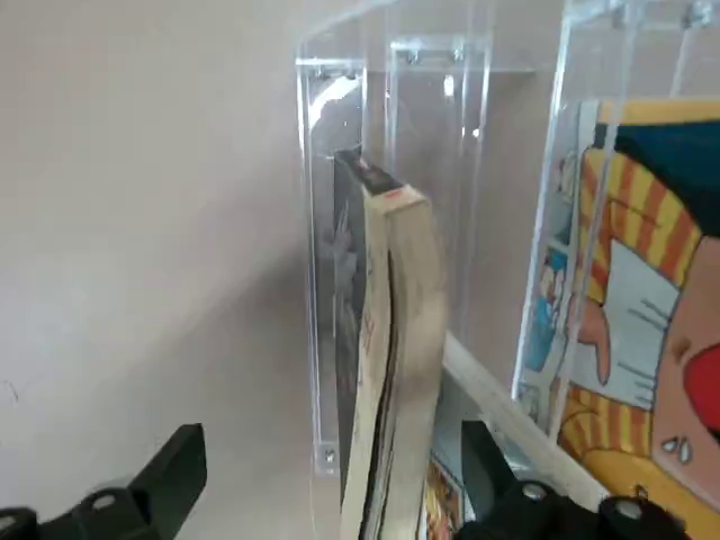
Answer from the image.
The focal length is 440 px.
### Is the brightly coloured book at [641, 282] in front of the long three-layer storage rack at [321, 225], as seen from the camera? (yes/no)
Yes.

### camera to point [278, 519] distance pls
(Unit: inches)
16.6in.

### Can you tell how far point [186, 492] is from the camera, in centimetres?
12.6cm.

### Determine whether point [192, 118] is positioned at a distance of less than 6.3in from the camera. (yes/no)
No.

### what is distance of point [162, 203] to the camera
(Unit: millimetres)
318mm.

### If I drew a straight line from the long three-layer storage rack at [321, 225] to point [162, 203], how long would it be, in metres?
0.117m.

